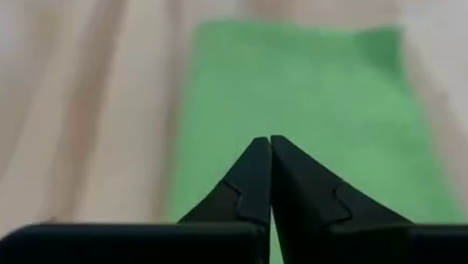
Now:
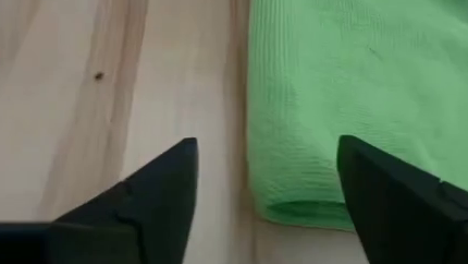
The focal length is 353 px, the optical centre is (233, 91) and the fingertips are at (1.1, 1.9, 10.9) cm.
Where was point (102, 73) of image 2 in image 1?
[53, 218]
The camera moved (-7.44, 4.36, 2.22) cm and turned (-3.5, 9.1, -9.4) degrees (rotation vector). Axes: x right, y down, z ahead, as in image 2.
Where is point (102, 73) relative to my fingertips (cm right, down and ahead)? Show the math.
In image 1: (53, 218)
Lens distortion: small
Without the rotation = (53, 218) rotated by (3.5, -9.1, 9.4) degrees = (-39, 168)
Disparity in x = -39 - 102 = -141 px
Pixels from centre = -39 - 233 = -272 px
Depth = (focal length · move right - pixels from centre · move ahead) / disparity = (353 · (-7.44) - (-272) · 2.22) / (-141) = (-2626.32 - (-603.84)) / (-141) = -2022.48 / (-141) = 14.3 cm
Right of the camera = (x - centre x) · depth / focal length = (102 - 233) · 14.3 / 353 = -5.3 cm
Down from the camera = (y - centre y) · depth / focal length = (73 - 91) · 14.3 / 353 = -0.7 cm
From the fingertips = (right, down, depth) - fingertips = (-5.3, -0.7, 14.3) - (1.1, 1.9, 10.9) = (-6.4, -2.6, 3.4) cm
Between the fingers? no
